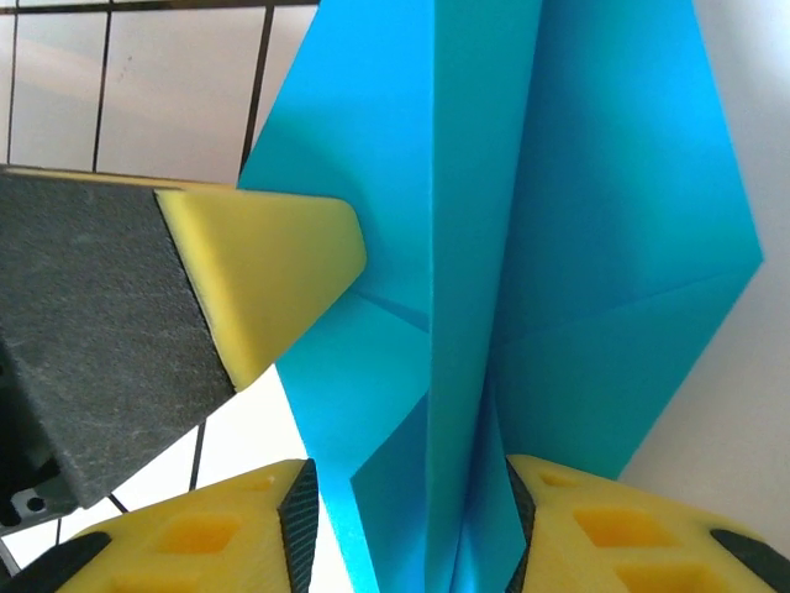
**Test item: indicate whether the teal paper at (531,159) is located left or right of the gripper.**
I'm going with right.

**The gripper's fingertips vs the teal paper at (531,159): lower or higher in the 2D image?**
The gripper's fingertips are lower in the 2D image.

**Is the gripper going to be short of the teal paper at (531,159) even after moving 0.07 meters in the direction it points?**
No

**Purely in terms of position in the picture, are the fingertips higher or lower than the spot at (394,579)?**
The fingertips are higher in the picture.

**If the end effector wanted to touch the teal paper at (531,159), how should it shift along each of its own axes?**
It's 0.025 meters right, 0.054 meters up and 0.032 meters forward in the gripper's frame.

